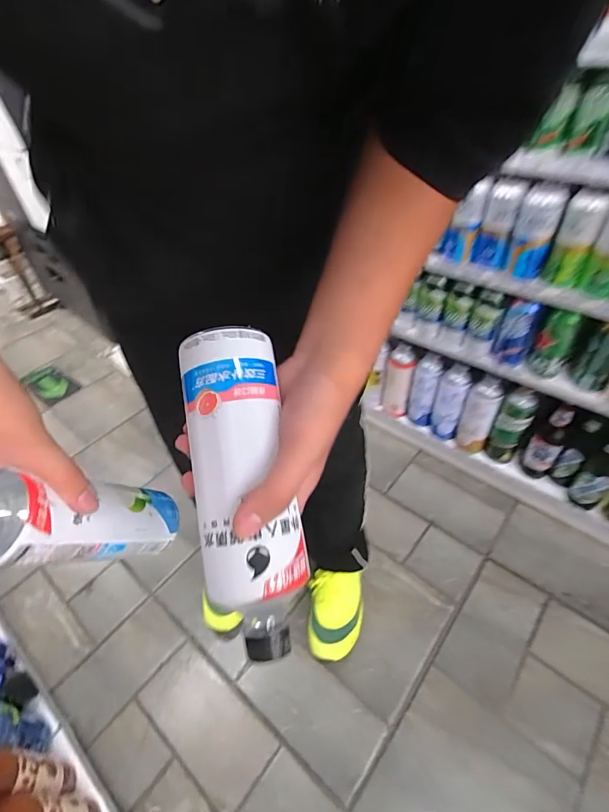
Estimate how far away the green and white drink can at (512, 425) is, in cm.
105.6
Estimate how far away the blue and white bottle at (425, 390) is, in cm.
116.1
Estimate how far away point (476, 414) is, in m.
1.052
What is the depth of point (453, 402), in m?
1.092
